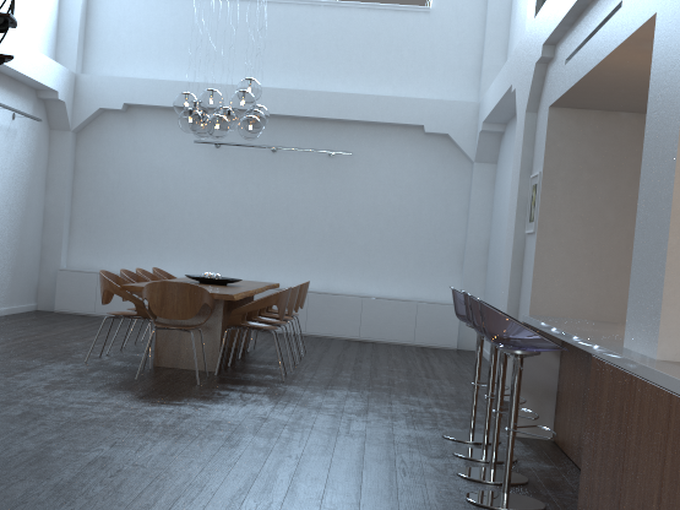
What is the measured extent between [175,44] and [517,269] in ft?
24.7

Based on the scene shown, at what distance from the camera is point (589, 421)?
507 cm

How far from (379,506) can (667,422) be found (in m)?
1.75

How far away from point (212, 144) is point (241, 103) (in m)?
5.37

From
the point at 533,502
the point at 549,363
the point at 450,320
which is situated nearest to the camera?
the point at 533,502

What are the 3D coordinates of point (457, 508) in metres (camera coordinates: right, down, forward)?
(0.57, 1.23, 5.27)

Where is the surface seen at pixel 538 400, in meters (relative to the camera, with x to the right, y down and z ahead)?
(1.38, 1.02, 7.67)

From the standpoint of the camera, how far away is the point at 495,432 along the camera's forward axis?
240 inches

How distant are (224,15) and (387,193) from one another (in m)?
3.39

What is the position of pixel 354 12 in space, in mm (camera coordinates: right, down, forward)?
(195, -3353, 15243)

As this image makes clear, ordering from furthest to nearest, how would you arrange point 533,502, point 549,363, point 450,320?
point 450,320
point 549,363
point 533,502

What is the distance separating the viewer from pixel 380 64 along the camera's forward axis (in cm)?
1523

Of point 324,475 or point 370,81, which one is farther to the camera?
point 370,81

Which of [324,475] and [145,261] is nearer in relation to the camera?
[324,475]

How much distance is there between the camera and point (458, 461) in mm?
6510

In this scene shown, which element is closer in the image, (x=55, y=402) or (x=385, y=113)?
(x=55, y=402)

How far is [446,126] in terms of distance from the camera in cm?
1489

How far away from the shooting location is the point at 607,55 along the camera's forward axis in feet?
22.0

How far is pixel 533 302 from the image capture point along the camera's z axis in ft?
29.5

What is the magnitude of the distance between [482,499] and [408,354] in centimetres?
790

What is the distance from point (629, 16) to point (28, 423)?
13.7 feet

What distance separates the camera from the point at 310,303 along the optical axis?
14800mm

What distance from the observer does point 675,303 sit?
4.49 metres
